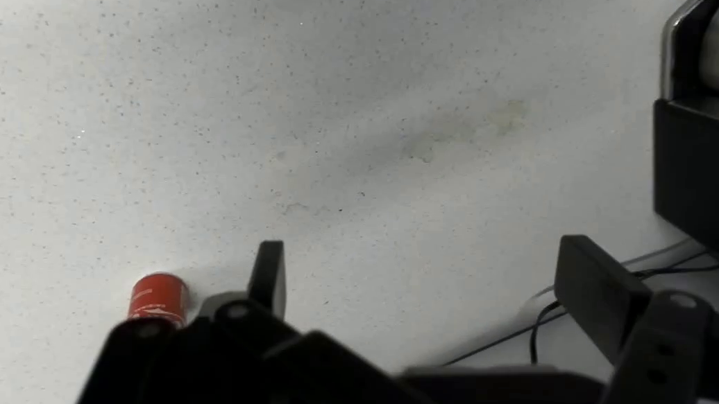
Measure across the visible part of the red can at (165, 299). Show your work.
Real span ≈ 5.5 cm
Endpoints: (132, 292), (185, 303)
Span in pixels = sqrt((185 - 132)^2 + (303 - 292)^2) = 54 px
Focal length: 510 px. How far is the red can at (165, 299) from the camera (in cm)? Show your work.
Distance from the camera = focal length * real span / span in pixels = 510 * 5.5 / 54 = 51.9 cm
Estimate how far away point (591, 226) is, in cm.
62.9
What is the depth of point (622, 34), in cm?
50.5
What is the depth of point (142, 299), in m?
0.495
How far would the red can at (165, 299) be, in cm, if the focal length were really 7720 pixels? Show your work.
Distance from the camera = focal length * real span / span in pixels = 7720 * 5.5 / 54 = 786.3 cm
